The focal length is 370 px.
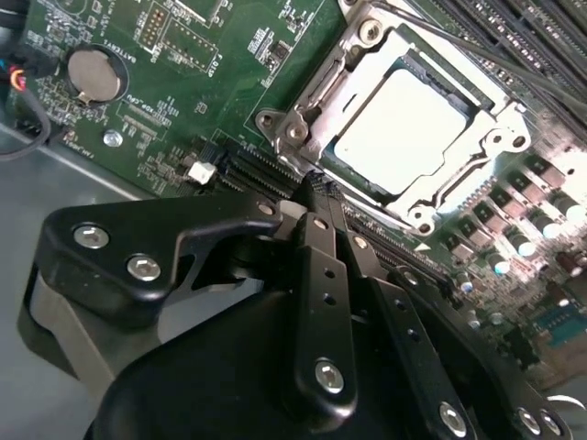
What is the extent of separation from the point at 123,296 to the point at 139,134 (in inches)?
4.50

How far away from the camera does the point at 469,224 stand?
0.180 meters

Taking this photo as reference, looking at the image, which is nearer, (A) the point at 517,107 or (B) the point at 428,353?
(B) the point at 428,353

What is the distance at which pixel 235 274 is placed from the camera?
108 millimetres

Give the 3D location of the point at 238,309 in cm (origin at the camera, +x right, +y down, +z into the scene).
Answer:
(-1.1, 2.0, 7.8)

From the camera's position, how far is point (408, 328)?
85 mm

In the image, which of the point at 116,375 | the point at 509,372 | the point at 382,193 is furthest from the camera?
the point at 382,193

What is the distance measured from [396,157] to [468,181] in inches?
1.47

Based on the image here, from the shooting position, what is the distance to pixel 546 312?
0.690 ft

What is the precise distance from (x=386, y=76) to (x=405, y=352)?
0.340 feet

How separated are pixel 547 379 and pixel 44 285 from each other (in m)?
0.247

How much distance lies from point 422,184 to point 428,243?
0.040 m

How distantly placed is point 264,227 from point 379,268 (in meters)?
0.039

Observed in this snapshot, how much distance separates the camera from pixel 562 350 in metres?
0.205

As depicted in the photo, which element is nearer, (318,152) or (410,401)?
(410,401)

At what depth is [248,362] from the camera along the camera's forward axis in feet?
0.218

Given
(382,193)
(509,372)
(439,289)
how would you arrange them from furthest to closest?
(439,289) → (382,193) → (509,372)

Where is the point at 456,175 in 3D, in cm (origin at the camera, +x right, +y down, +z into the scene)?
(7.3, -1.9, 16.1)

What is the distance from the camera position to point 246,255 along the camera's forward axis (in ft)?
0.356

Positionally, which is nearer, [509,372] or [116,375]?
[116,375]

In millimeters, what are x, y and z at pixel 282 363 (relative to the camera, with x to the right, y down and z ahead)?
(-2, 27, 68)

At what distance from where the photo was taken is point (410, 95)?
14.0 cm

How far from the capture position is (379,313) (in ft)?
0.290
